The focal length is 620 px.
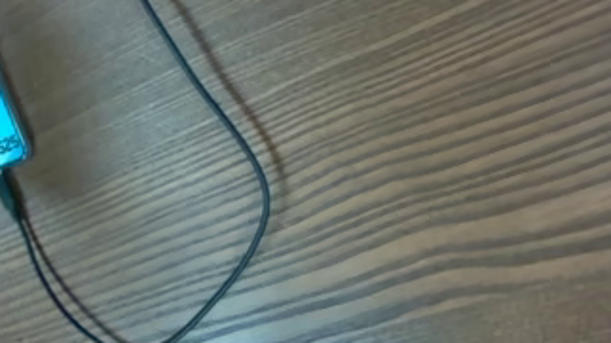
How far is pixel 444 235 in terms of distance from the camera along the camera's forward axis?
338 mm

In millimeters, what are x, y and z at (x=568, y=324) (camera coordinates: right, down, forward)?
(135, 80, 334)

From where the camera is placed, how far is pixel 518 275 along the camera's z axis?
33.4cm

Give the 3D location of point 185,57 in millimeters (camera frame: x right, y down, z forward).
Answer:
(-70, -65, 349)

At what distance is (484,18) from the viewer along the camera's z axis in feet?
1.01

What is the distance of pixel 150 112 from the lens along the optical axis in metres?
0.36

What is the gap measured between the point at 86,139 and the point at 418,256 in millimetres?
212

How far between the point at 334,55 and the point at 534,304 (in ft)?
0.55

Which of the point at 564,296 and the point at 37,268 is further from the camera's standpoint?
the point at 37,268

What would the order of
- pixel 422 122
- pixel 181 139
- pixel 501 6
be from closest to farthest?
pixel 501 6 < pixel 422 122 < pixel 181 139

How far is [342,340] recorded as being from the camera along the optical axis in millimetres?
366

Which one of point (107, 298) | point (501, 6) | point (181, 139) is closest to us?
point (501, 6)

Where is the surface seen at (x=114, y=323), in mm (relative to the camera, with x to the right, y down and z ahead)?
(-129, 103, 404)

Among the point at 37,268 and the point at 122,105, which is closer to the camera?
the point at 122,105

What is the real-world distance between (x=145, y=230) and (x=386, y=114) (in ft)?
0.55

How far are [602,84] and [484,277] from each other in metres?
0.11

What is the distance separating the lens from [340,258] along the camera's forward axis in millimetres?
355

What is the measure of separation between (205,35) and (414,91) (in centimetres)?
11.9

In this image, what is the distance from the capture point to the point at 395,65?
323 mm

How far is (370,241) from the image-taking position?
34.8 centimetres

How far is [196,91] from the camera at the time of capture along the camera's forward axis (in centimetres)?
35.2

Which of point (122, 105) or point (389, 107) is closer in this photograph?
point (389, 107)

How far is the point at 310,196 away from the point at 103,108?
0.14 m
